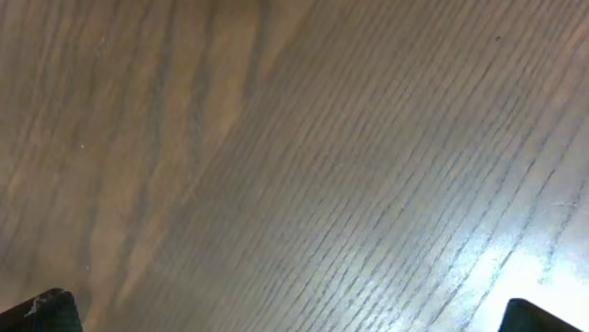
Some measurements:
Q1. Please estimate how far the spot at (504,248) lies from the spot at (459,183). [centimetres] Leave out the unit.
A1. 4.1

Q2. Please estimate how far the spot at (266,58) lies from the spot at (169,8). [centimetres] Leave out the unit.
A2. 5.1

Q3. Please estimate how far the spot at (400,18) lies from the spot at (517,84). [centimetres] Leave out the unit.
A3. 6.1

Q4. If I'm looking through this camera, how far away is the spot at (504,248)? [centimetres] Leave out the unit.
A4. 21.8

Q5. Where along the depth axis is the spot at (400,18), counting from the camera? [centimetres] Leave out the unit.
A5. 19.7

